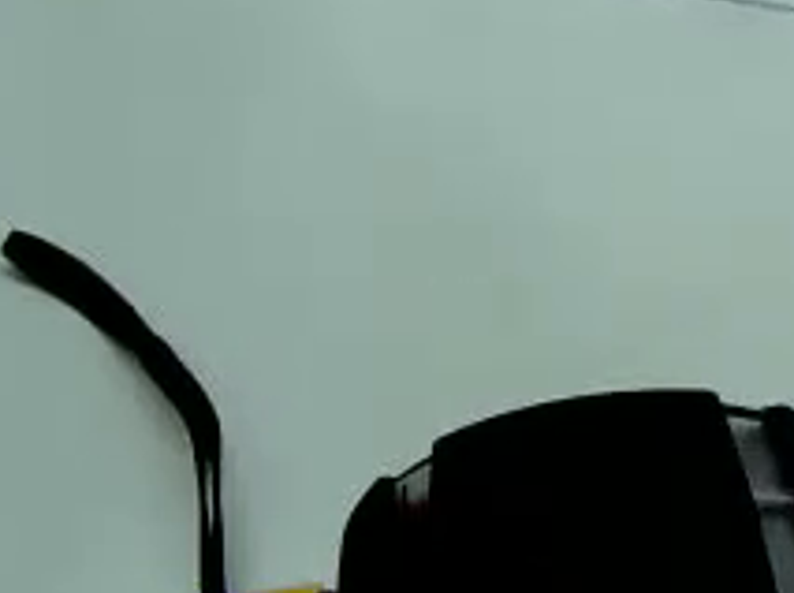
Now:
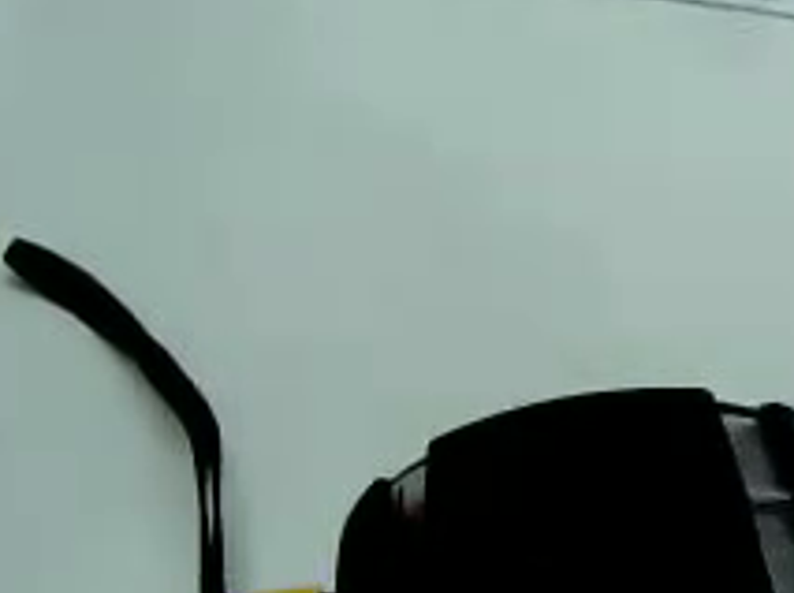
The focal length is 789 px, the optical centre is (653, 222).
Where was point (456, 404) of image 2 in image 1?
[457, 403]
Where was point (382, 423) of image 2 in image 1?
[385, 415]
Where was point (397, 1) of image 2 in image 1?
out of view
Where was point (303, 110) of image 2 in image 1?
[304, 101]
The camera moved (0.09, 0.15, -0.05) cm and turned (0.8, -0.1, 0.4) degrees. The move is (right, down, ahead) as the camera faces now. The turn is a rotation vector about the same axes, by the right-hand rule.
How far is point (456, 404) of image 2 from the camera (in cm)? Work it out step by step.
Same point in image 1: (457, 403)
Lens distortion: too large to triangulate
Depth ≈ 19.6 cm
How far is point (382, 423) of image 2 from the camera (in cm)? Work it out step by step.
Same point in image 1: (385, 415)
Lens distortion: too large to triangulate
Depth ≈ 18.5 cm
